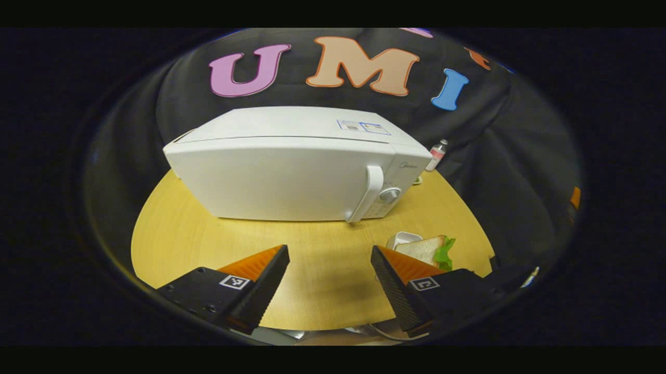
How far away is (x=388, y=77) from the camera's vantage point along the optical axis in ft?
1.350

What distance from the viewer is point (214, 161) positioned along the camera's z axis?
0.606ft

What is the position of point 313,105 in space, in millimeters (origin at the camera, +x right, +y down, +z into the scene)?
(-64, -317, 479)

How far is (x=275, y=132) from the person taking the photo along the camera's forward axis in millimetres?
215

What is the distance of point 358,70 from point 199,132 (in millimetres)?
481

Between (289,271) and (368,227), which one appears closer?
(289,271)

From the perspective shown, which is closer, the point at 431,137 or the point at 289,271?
the point at 289,271

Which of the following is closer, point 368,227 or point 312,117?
point 312,117

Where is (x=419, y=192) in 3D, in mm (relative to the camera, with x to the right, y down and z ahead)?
(296, 13, 514)

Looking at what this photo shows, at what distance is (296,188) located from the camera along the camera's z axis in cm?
26.2

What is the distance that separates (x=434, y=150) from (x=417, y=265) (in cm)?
60.3

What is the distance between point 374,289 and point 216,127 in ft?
1.546

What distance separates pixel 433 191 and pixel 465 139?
41.5 centimetres

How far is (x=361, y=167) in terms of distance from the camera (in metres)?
0.234

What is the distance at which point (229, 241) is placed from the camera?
30.5 cm

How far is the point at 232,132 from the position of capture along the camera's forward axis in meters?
0.205

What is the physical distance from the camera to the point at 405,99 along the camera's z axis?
487 millimetres

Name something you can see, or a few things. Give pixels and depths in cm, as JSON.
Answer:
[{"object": "microwave", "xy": [291, 166], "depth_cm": 21.7}, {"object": "sandwich", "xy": [426, 249], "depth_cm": 24.4}]
